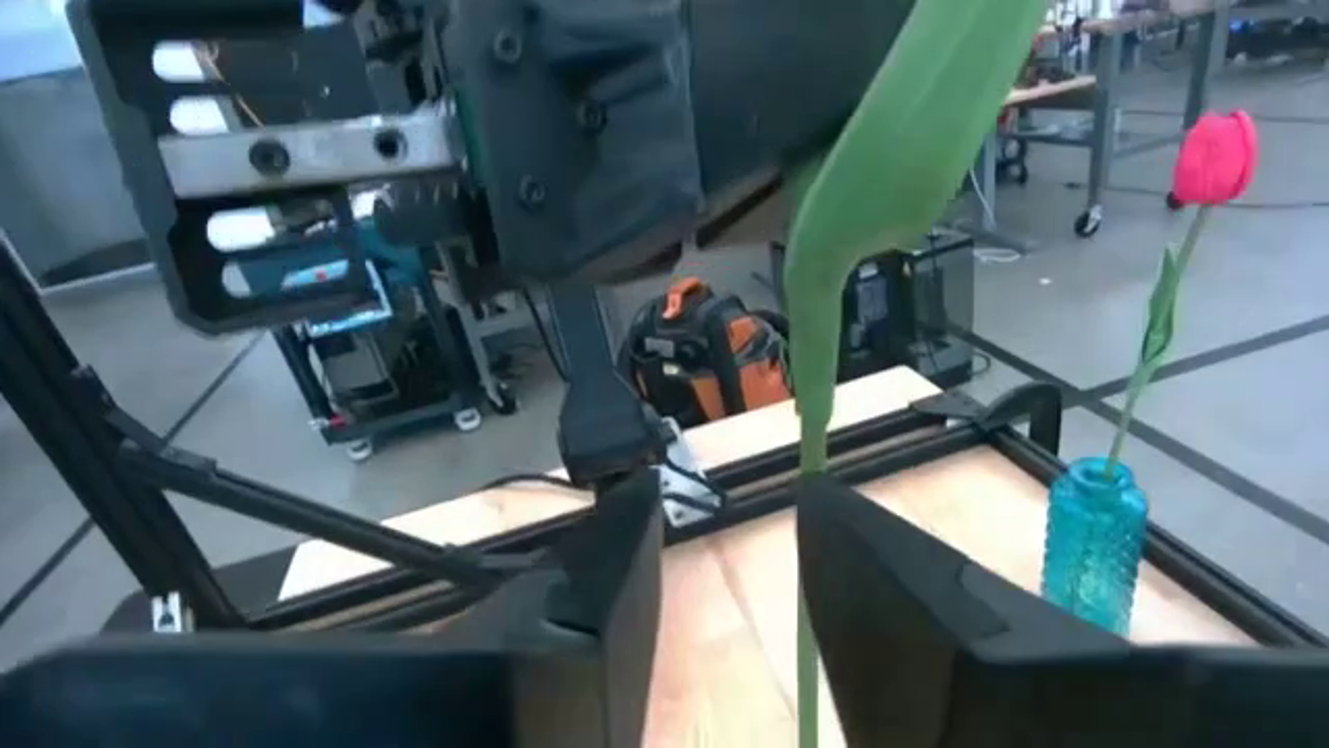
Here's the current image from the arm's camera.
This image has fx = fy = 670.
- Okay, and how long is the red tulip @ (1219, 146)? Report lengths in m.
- 0.046 metres
